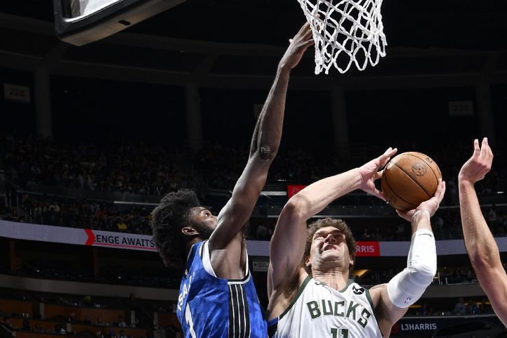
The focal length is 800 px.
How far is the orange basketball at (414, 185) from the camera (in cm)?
386.5
